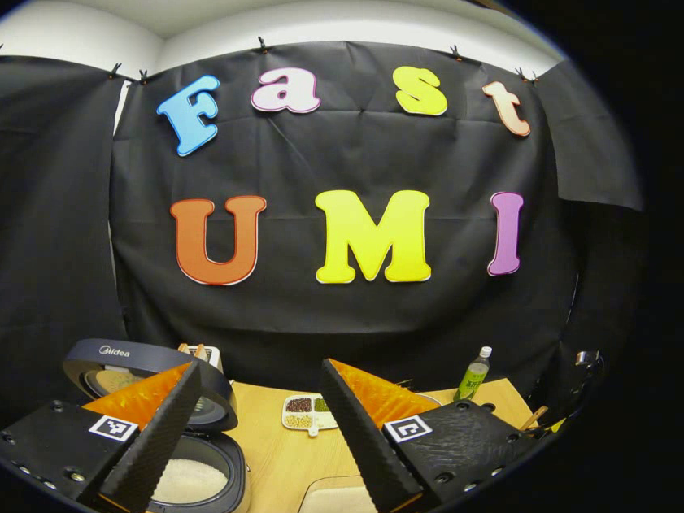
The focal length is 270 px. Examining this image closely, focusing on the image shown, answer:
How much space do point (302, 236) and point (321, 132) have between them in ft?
1.205

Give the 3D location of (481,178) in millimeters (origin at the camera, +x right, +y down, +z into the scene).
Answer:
(460, -263, 701)

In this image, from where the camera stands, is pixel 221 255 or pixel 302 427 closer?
pixel 302 427

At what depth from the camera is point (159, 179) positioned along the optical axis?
67.8cm

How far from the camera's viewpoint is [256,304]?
0.727 metres

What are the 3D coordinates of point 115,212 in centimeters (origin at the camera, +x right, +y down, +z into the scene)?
(-75.2, -17.5, 62.1)

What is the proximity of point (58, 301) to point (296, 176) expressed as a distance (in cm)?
88.4

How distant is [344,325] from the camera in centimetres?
74.1

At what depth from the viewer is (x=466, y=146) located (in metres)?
0.697

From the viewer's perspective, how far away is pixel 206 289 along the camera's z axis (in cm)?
71.2

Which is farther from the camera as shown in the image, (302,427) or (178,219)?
(178,219)

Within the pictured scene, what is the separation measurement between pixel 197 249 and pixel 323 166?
1.590ft

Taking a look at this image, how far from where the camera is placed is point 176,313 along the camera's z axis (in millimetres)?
696

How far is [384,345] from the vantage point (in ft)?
2.454

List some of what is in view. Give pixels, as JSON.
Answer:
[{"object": "rice cooker", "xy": [194, 482]}]

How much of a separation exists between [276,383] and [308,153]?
827 millimetres

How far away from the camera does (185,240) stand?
2.291ft
